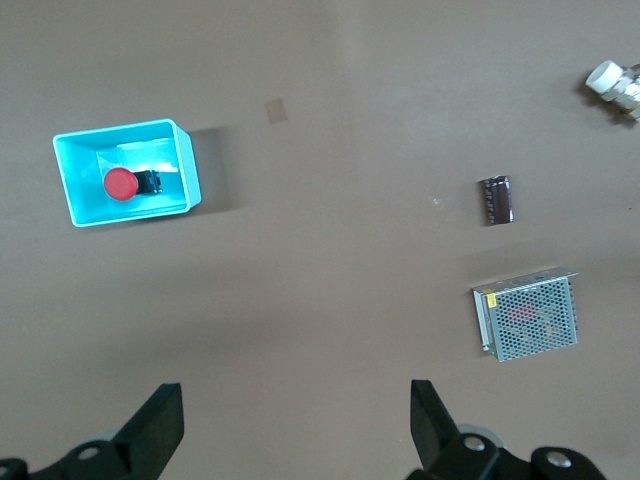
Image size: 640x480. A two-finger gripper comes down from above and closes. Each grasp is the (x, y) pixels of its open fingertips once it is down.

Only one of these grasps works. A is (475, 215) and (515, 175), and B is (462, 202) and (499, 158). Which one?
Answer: A

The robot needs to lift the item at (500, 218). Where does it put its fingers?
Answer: [[479, 203], [513, 197]]

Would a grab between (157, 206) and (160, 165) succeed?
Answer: No

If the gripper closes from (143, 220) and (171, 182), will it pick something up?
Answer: No

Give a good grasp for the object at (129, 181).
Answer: [[129, 159], [133, 208]]

